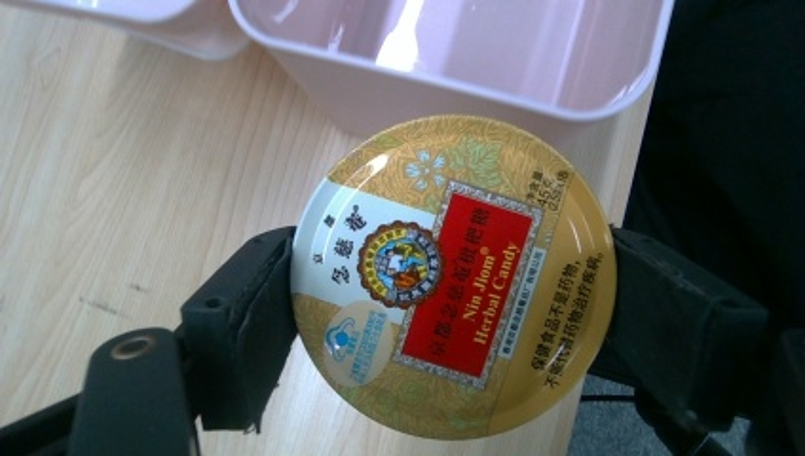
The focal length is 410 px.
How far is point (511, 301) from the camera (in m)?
0.084
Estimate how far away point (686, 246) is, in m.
0.326
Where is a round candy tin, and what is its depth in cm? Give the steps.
Position in the image: (454, 266)
Edge pixels: (293, 277), (614, 277)
Apparent size = 614 - 293 = 321 px
True size ~ 6.6 cm
Depth = focal length * true size / apparent size = 410 * 6.6 / 321 = 8.4 cm
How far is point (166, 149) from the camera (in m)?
0.286
